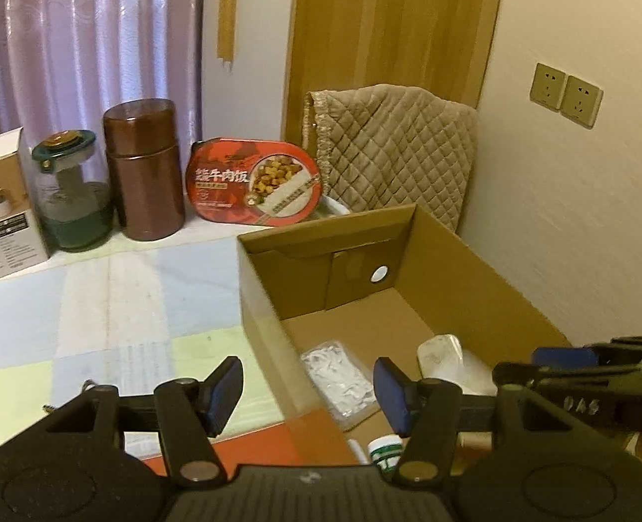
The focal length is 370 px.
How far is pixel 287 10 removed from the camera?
52.3 centimetres

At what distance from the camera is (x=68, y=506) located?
0.041 metres

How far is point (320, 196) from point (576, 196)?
53.4 centimetres

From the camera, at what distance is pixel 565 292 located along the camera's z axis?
69.6cm

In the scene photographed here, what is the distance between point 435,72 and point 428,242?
1.600 ft

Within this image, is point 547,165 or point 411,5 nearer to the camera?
point 411,5

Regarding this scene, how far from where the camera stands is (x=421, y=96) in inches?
26.08

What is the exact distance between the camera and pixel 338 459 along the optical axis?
0.204 metres

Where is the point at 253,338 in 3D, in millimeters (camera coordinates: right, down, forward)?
(-67, 77, 362)

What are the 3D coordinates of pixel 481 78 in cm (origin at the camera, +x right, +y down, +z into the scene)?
(38.2, -43.5, 75.7)

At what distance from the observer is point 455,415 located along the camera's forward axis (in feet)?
0.267

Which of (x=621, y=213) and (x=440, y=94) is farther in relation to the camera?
(x=440, y=94)

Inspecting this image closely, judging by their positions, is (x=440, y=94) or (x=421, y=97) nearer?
(x=421, y=97)

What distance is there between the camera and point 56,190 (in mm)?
404

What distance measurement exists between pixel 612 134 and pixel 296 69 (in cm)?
60.4

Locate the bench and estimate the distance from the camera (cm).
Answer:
(70,316), 38.2 cm

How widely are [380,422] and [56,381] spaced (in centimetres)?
34.1

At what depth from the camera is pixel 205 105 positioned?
1187 mm
